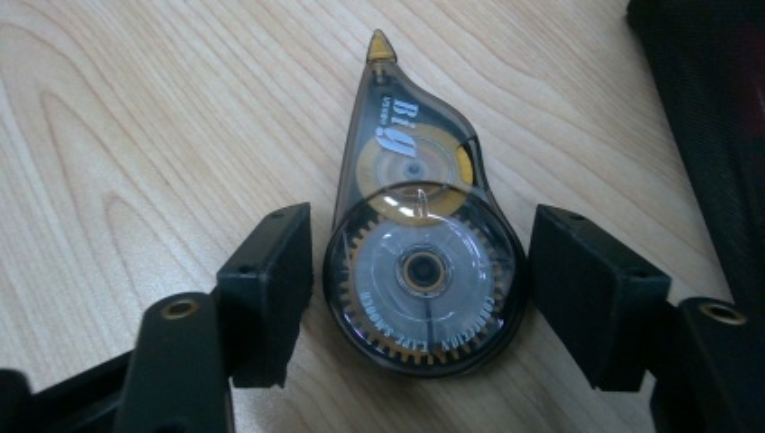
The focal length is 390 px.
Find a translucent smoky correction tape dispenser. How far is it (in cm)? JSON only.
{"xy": [426, 291], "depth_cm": 8.2}
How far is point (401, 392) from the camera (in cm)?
9.7
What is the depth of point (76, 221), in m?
0.11
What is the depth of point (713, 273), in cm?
10.8
